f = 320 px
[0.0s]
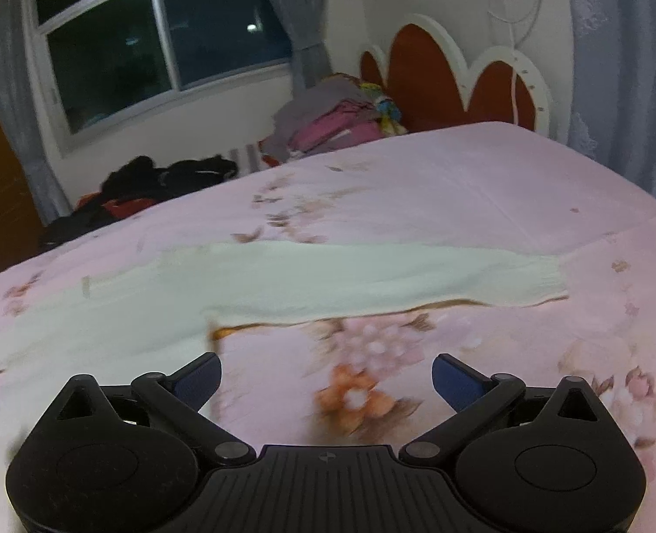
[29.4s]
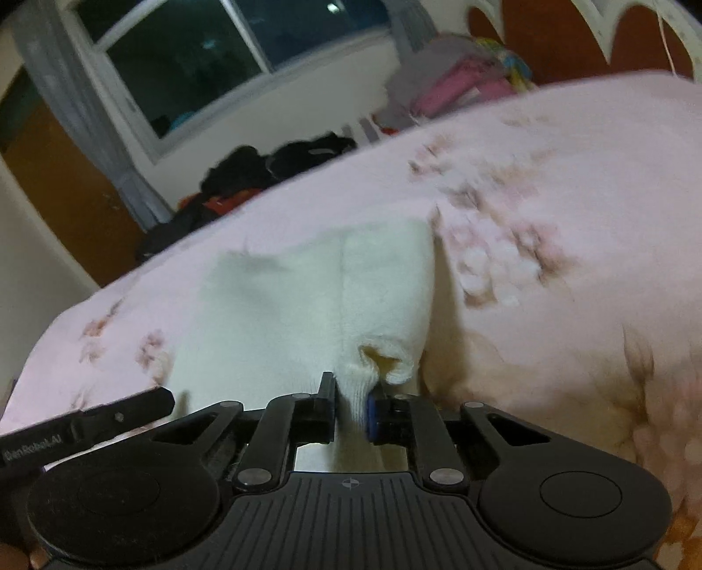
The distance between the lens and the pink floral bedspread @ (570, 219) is 7.8 inches.
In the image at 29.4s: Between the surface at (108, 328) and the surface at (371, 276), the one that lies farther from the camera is the surface at (108, 328).
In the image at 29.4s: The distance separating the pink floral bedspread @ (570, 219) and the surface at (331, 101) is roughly 67.6 inches.
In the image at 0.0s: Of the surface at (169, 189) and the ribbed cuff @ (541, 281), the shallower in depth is the ribbed cuff @ (541, 281).
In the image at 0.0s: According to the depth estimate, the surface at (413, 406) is 8.3 inches from the camera.
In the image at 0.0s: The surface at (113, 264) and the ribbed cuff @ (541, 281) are 23.4 inches apart.
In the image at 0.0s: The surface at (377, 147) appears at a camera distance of 25.0 inches.
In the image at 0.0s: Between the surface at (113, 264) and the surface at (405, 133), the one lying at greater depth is the surface at (405, 133).
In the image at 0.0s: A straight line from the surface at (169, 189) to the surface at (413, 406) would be 51.6 inches long.
